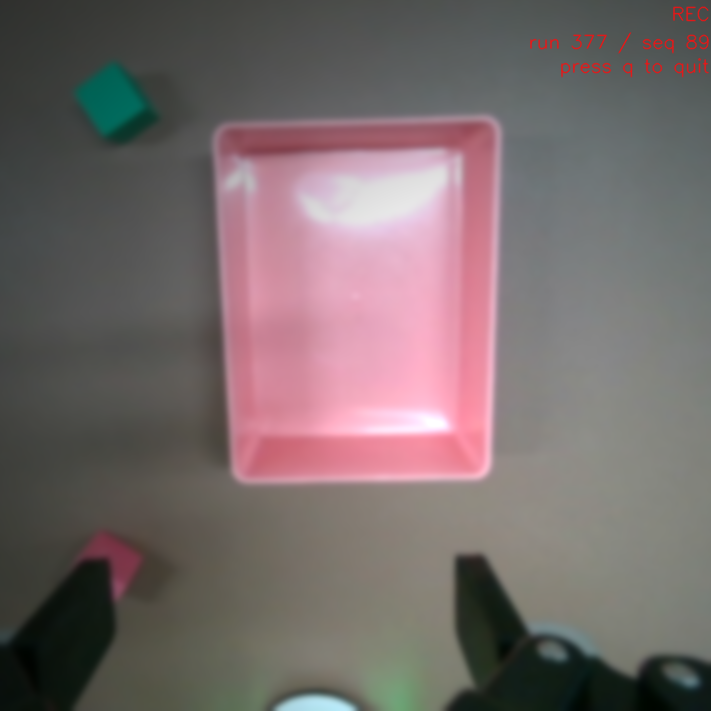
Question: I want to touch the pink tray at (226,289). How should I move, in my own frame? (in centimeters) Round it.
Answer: Left by 7cm / up by 7cm / forward by 37cm

